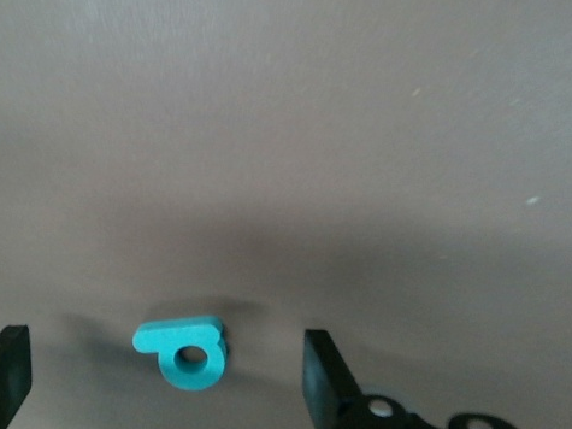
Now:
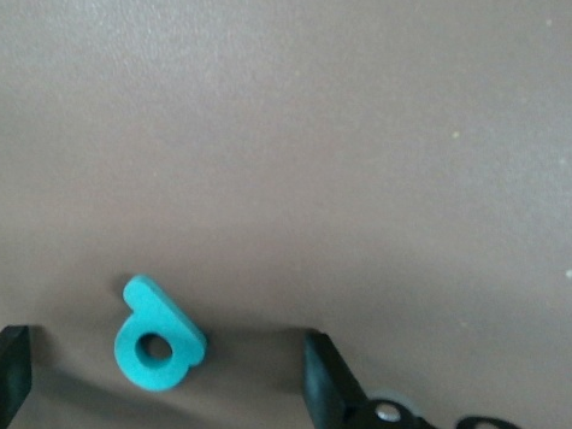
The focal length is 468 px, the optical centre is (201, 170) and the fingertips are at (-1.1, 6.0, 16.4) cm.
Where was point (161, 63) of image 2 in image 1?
[148, 64]
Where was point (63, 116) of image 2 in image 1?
[70, 124]
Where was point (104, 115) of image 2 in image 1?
[105, 118]
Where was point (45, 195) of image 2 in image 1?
[66, 195]
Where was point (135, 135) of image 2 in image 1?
[135, 133]
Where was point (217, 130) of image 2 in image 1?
[205, 116]
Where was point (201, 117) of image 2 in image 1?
[190, 108]
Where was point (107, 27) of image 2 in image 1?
[96, 40]
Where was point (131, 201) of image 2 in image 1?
[140, 190]
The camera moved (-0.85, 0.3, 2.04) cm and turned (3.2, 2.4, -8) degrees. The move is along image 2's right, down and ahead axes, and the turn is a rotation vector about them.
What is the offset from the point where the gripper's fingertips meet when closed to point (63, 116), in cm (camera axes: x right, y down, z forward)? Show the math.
Match in image 1: (70, 124)
Lens distortion: small
Without the rotation = (70, 124) rotated by (-3.2, -2.4, 8) degrees = (55, 131)
Disparity in y = 131 − 116 = 15 px
Pixels from centre = 131 − 170 = -39 px
Depth = (focal length × move down − pixels from centre × move ahead) ÷ disparity = (468 × 0.3 − (-39) × 2.04) ÷ 15 = (140.4 − (-79.56)) ÷ 15 = 219.96 ÷ 15 = 14.7 cm
Right of the camera = (x − centre x) × depth ÷ focal length = (63 − 201) × 14.7 ÷ 468 = -4.3 cm
Down from the camera = (y − centre y) × depth ÷ focal length = (116 − 170) × 14.7 ÷ 468 = -1.7 cm
From the fingertips = (right, down, depth) − fingertips = (-4.3, -1.7, 14.7) − (-1.1, 6.0, 16.4) = (-3.2, -7.7, -1.7) cm
Would the fingertips close on that exact spot? no
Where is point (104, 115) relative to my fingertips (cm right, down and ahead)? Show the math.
Match in image 1: (105, 118)
Lens distortion: small
Without the rotation = (105, 118) rotated by (-3.2, -2.4, 8) degrees = (91, 130)
Disparity in y = 130 − 115 = 15 px
Pixels from centre = 130 − 170 = -40 px
Depth = (focal length × move down − pixels from centre × move ahead) ÷ disparity = (468 × 0.3 − (-40) × 2.04) ÷ 15 = (140.4 − (-81.6)) ÷ 15 = 222 ÷ 15 = 14.8 cm
Right of the camera = (x − centre x) × depth ÷ focal length = (104 − 201) × 14.8 ÷ 468 = -3.1 cm
Down from the camera = (y − centre y) × depth ÷ focal length = (115 − 170) × 14.8 ÷ 468 = -1.7 cm
From the fingertips = (right, down, depth) − fingertips = (-3.1, -1.7, 14.8) − (-1.1, 6.0, 16.4) = (-2.0, -7.7, -1.6) cm
Would the fingertips close on that exact spot? no
